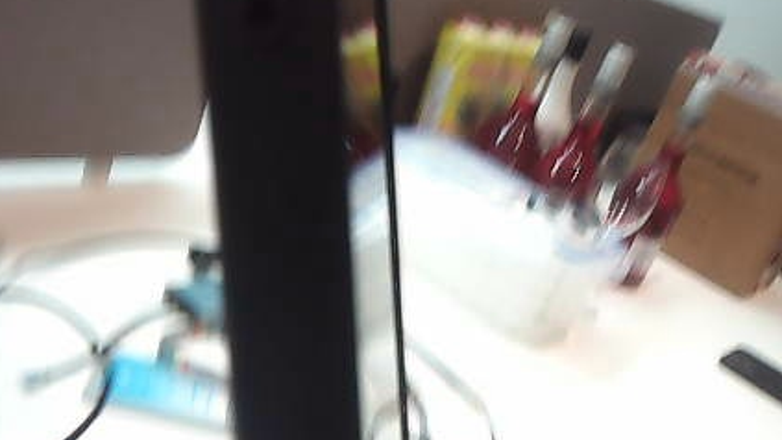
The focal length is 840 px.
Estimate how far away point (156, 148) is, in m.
0.835
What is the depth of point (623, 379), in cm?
86.4
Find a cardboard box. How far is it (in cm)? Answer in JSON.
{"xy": [769, 145], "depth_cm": 119.3}
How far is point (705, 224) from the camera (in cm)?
126.4
